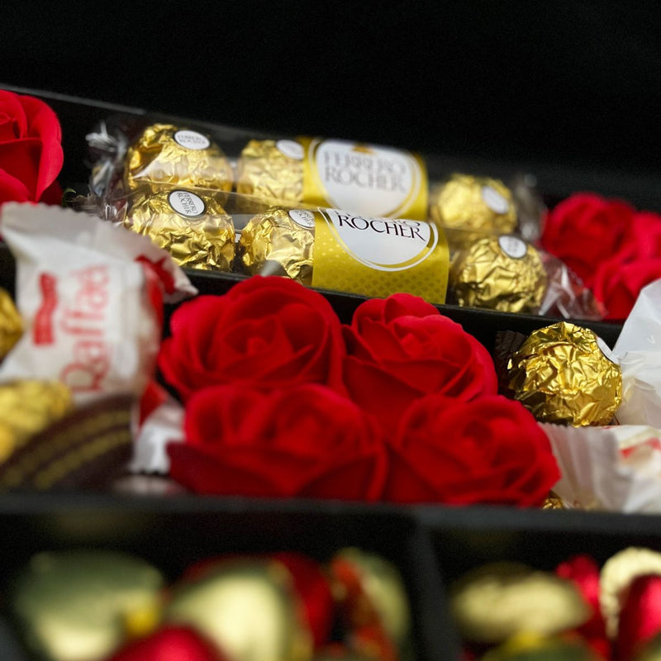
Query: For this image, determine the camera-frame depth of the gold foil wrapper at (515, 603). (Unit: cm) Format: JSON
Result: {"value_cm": 23.3}
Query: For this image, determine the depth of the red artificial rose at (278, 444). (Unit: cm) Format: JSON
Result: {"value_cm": 24.0}
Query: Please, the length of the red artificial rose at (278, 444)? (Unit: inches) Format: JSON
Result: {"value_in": 2.0}
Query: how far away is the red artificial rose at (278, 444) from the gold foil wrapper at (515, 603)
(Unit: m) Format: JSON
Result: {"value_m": 0.065}
